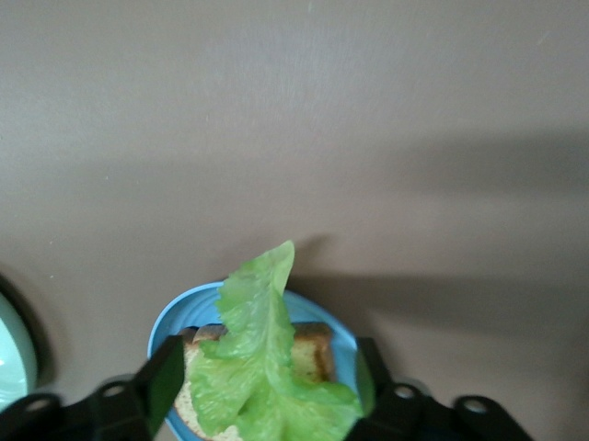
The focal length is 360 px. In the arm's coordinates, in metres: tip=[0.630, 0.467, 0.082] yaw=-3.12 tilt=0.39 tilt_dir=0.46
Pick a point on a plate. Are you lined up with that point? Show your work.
Plate: pixel (193, 308)
Spot straight below the gripper: (324, 276)
Gap right in the picture ≈ -0.094 m
Gap up in the picture ≈ -0.031 m
Picture right, in the arm's axes = (cos(yaw), sin(yaw)) = (cos(-3.12), sin(-3.12)) = (-1.000, -0.022)
Picture up, in the arm's axes = (-sin(yaw), cos(yaw)) = (0.022, -1.000)
Move = gap right × picture right + gap up × picture up = -0.094 × (-1.000, -0.022) + (-0.031) × (0.022, -1.000) = (0.093, 0.033) m
New position = tip + move = (0.630, 0.467) + (0.093, 0.033) = (0.723, 0.500) m
Length of the move = √(0.093² + 0.033²) = 0.099 m
Lined up (within 0.02 m)? 0.099 ≥ 0.02, so no
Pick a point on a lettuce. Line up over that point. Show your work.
Lettuce: pixel (244, 386)
Spot straight below the gripper: (324, 276)
Gap right in the picture ≈ -0.041 m
Gap up in the picture ≈ -0.066 m
Picture right, in the arm's axes = (cos(yaw), sin(yaw)) = (cos(-3.12), sin(-3.12)) = (-1.000, -0.022)
Picture up, in the arm's axes = (-sin(yaw), cos(yaw)) = (0.022, -1.000)
Move = gap right × picture right + gap up × picture up = -0.041 × (-1.000, -0.022) + (-0.066) × (0.022, -1.000) = (0.040, 0.067) m
New position = tip + move = (0.630, 0.467) + (0.040, 0.067) = (0.670, 0.534) m
Length of the move = √(0.040² + 0.067²) = 0.078 m
Lined up before moving (within 0.02 m)? 0.078 ≥ 0.02, so no
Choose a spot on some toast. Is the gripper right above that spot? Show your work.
Toast: pixel (311, 353)
Spot straight below the gripper: (324, 276)
Gap right in the picture ≈ -0.002 m
Gap up in the picture ≈ -0.047 m
Picture right, in the arm's axes = (cos(yaw), sin(yaw)) = (cos(-3.12), sin(-3.12)) = (-1.000, -0.022)
Picture up, in the arm's axes = (-sin(yaw), cos(yaw)) = (0.022, -1.000)
Move = gap right × picture right + gap up × picture up = -0.002 × (-1.000, -0.022) + (-0.047) × (0.022, -1.000) = (0.001, 0.047) m
New position = tip + move = (0.630, 0.467) + (0.001, 0.047) = (0.631, 0.514) m
Length of the move = √(0.001² + 0.047²) = 0.047 m
Lined up (within 0.02 m)? 0.047 ≥ 0.02, so no
